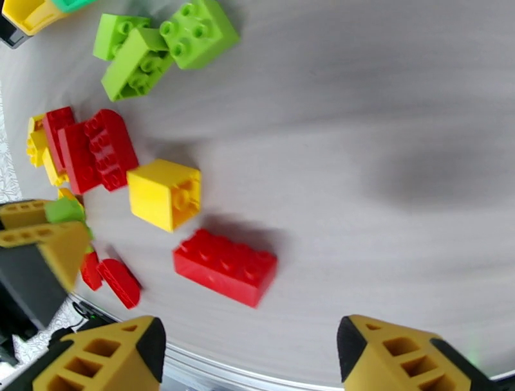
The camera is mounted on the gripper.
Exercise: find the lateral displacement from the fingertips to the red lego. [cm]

2 left

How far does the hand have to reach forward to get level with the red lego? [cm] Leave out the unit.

6

